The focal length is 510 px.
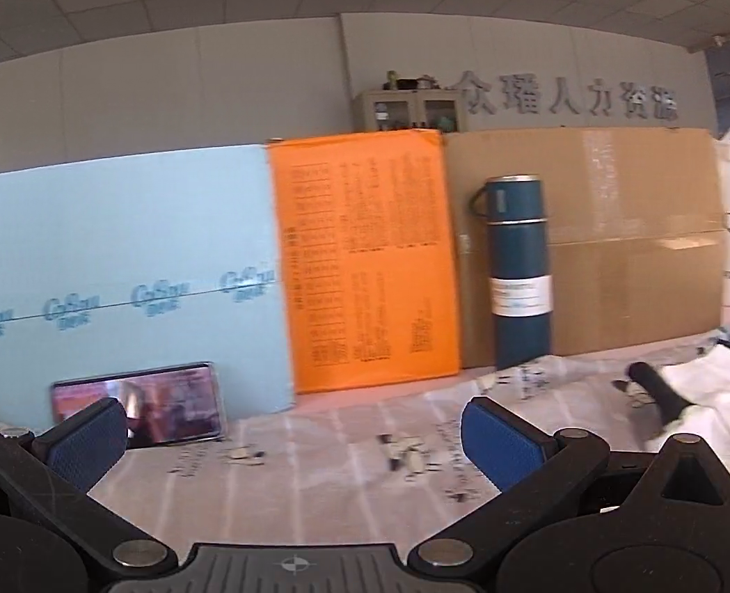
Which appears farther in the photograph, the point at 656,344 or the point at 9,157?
the point at 9,157

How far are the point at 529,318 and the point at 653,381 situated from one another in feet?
0.596

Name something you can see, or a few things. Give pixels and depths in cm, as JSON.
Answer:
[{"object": "printed cloth", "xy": [344, 483], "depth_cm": 34.4}, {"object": "phone", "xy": [142, 403], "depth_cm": 44.0}, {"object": "teal flask", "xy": [518, 267], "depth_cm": 51.7}, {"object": "orange sheet", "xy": [371, 260], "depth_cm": 57.0}, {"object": "cardboard box", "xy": [622, 239], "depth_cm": 59.4}]

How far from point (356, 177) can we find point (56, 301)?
1.100ft

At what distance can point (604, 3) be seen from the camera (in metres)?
3.657

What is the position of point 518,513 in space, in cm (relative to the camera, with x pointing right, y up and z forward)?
(2.3, -3.1, 6.9)

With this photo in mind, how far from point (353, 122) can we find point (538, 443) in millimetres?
4080

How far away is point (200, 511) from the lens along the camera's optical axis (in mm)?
315

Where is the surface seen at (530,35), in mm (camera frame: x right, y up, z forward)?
(1586, 2330, 4161)

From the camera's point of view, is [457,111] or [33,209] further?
[457,111]

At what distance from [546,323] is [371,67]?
12.615ft

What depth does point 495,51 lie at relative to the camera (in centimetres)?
411.1

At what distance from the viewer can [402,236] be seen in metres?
0.570

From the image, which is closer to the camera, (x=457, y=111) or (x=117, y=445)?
(x=117, y=445)

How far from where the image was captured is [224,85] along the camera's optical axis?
3.684 m

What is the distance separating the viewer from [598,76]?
4374 millimetres

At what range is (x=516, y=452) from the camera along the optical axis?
0.341 ft

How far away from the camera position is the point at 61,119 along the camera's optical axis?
3.377 metres
